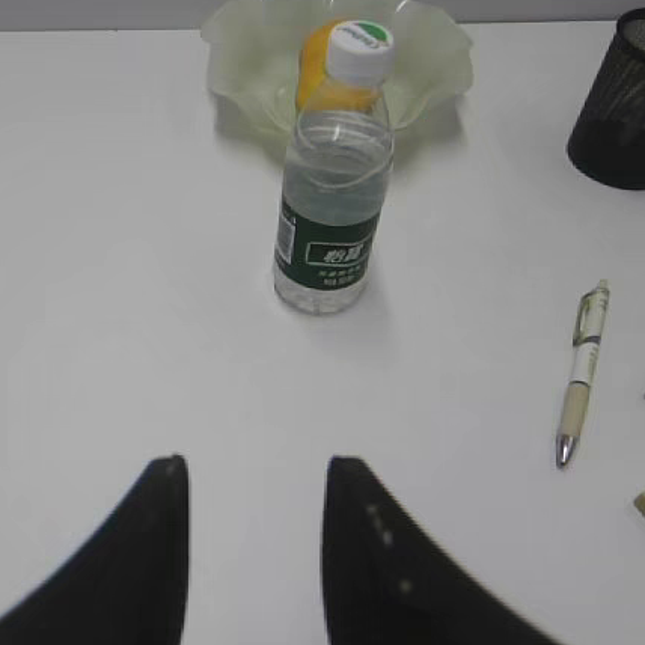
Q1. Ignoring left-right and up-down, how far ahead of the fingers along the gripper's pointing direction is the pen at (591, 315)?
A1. Roughly 0.316 m

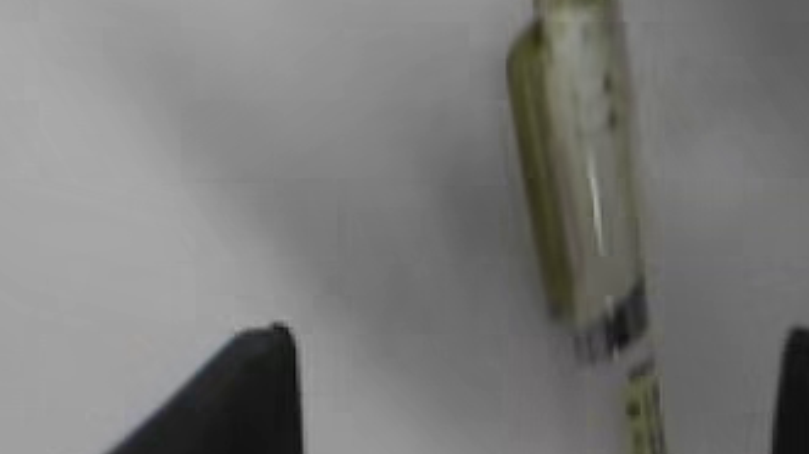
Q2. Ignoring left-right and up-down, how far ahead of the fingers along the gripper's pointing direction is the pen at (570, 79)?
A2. Roughly 0.055 m

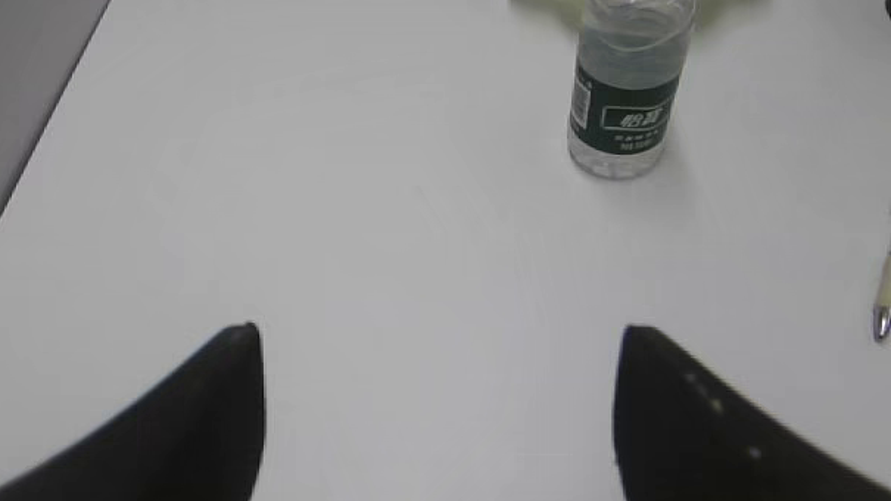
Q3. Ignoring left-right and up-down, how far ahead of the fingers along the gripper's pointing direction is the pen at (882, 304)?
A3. Roughly 0.220 m

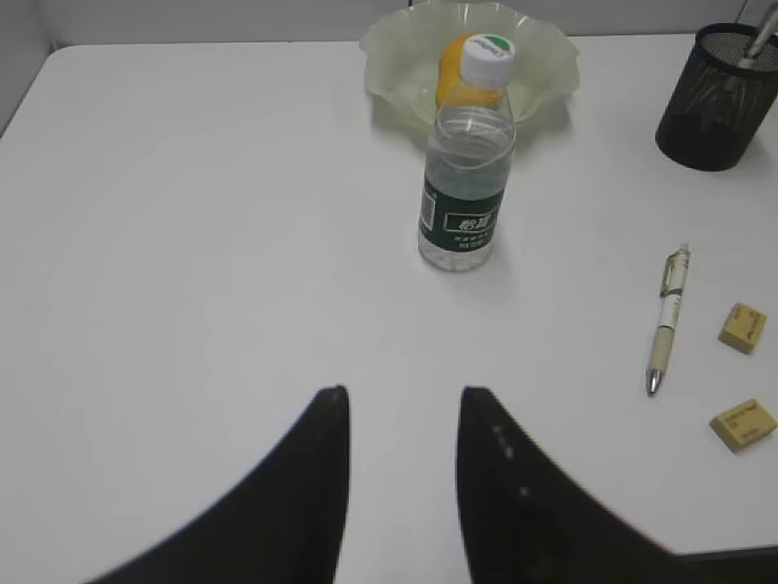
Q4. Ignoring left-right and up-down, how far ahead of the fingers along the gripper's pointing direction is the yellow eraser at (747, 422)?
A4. Roughly 0.208 m

